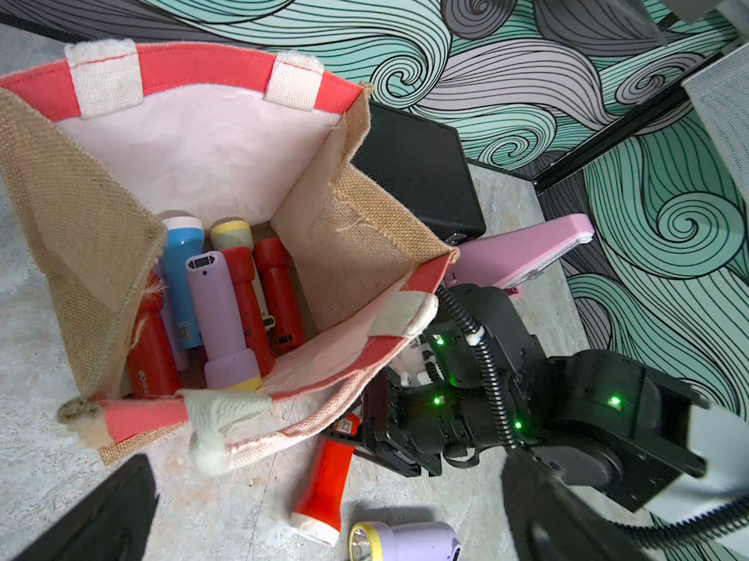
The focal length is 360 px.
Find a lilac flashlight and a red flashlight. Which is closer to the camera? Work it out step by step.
Lilac flashlight: pixel (410, 547), depth ~ 36.6 cm
Red flashlight: pixel (272, 257), depth ~ 40.7 cm
Depths: 36.6 < 40.7
Closer: lilac flashlight
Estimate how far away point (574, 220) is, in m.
0.44
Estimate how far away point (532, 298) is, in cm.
67.0
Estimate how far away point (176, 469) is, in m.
0.33
